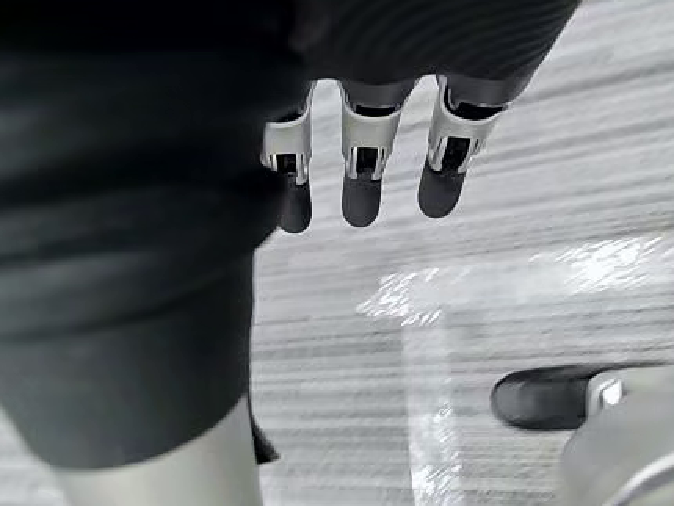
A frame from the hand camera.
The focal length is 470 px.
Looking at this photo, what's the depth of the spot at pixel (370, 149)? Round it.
6 in
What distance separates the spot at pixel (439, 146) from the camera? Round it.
6 in
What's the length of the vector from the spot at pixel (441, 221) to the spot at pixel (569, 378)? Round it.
9 in
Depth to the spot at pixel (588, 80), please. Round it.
22 in
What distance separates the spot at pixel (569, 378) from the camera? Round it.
20 in
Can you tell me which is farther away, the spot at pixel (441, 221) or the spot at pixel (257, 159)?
The spot at pixel (441, 221)
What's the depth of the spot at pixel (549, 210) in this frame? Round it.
21 in
